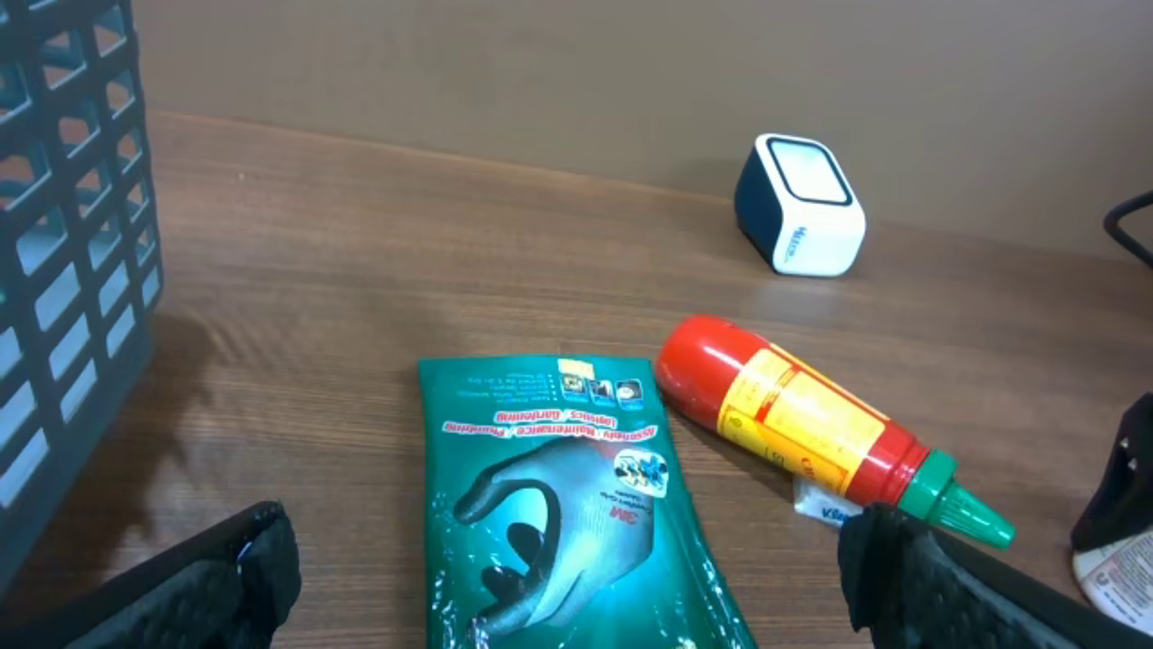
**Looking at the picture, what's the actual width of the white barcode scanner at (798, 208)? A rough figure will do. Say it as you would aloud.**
Twelve centimetres

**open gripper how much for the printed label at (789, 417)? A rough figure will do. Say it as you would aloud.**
Five centimetres

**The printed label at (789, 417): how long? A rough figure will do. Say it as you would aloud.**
Seven centimetres

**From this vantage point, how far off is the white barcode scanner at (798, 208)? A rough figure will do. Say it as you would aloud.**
Fifty-one centimetres

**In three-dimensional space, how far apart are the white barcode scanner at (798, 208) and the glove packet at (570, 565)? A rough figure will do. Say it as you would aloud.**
Thirty-eight centimetres

